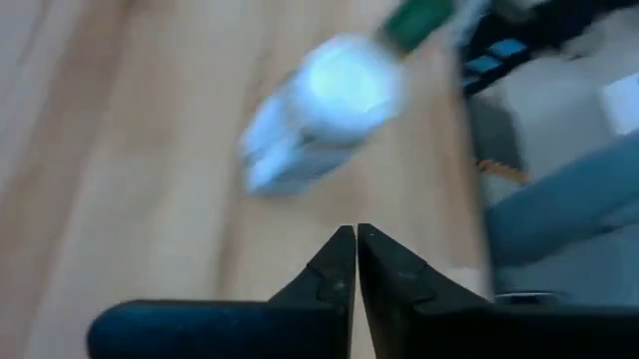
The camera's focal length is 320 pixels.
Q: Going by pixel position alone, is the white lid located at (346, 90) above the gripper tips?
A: yep
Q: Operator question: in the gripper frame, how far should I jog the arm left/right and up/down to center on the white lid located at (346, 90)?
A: 0.1 inches right, 1.7 inches up
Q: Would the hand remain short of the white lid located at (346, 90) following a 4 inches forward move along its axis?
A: nope
